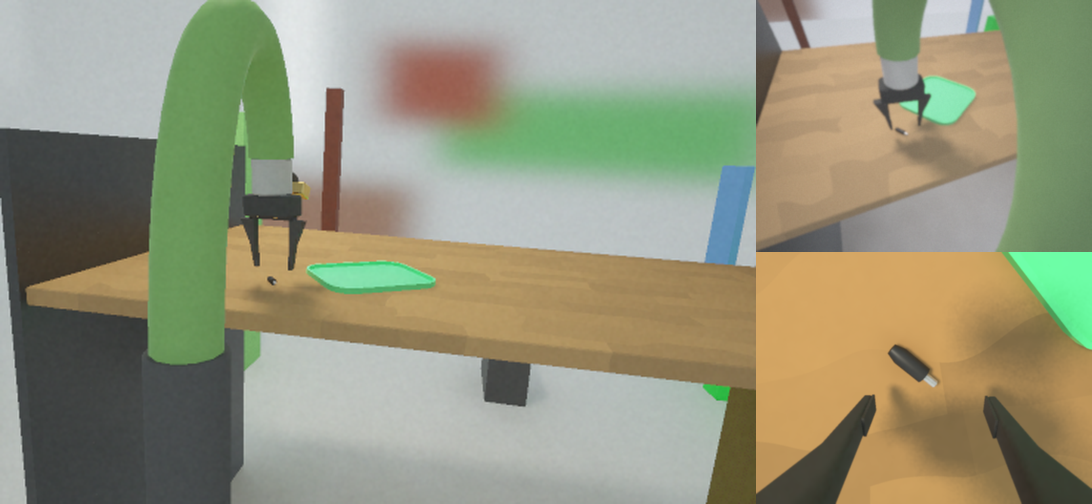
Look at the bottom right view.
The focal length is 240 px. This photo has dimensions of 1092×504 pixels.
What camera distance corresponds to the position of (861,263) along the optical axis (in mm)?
138

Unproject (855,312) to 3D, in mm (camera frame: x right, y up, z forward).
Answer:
(-42, 41, 149)

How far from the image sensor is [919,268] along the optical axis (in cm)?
13.9

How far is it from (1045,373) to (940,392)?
0.248 ft

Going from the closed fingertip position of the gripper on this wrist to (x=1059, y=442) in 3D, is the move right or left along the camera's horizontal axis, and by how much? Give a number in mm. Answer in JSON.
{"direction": "right", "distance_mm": 107}

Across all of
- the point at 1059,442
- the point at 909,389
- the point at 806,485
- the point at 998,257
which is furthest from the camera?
the point at 1059,442

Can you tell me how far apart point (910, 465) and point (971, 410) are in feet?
0.24

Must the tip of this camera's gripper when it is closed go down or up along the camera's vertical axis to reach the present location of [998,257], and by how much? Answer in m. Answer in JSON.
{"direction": "up", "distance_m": 0.084}

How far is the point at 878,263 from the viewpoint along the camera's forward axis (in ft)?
0.45

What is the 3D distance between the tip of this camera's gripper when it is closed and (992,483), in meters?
0.12

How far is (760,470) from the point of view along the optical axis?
0.662 ft

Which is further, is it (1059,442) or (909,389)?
(1059,442)

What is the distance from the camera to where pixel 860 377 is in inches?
6.59

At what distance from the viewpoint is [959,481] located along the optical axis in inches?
8.29

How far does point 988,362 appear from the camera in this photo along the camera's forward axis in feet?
0.54

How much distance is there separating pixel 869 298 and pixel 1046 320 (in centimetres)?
11.3

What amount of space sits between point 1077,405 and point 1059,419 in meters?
0.02

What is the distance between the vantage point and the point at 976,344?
0.521 ft

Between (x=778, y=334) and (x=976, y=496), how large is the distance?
0.21 meters

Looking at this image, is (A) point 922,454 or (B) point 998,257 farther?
(A) point 922,454

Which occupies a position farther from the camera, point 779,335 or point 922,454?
point 922,454

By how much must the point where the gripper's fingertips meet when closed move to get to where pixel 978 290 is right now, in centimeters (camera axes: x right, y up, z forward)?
(3.0, 6.8, 0.6)

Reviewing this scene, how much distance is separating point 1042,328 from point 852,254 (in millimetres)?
126

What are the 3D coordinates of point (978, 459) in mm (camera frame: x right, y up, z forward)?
(46, -68, 200)

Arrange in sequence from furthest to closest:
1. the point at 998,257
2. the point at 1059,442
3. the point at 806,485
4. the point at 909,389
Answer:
the point at 1059,442
the point at 909,389
the point at 998,257
the point at 806,485

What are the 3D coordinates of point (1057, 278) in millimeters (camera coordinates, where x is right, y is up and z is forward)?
(78, 58, 140)

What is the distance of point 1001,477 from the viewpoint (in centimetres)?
20.9
